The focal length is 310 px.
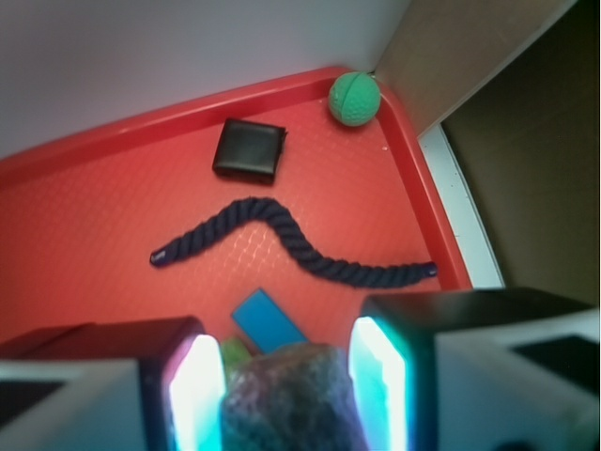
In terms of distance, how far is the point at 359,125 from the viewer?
0.248 metres

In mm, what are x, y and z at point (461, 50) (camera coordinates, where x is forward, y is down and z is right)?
(177, -108, 106)

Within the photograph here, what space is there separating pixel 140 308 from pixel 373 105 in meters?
0.233

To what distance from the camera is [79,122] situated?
0.734 ft

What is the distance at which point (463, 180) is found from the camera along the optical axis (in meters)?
0.265

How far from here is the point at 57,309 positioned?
0.720 feet

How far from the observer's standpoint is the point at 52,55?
6.44 inches

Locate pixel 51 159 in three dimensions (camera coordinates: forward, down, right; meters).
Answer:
(0.228, -0.055, -0.182)

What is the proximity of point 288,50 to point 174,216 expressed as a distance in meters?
0.151

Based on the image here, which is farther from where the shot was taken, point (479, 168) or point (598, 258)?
point (479, 168)

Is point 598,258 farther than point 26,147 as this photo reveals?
No

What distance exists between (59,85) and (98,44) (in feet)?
0.139

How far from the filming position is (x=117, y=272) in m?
0.228

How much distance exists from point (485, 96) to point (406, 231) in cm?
11.9

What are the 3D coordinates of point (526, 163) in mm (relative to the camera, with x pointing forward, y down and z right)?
(209, -47, 172)

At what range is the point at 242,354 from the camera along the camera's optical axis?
8.29 inches

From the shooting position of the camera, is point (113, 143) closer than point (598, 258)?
No

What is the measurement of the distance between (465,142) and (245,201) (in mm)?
191

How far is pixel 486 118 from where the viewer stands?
229mm

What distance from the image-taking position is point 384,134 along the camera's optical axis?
26.2 cm

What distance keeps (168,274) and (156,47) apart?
15.4 cm
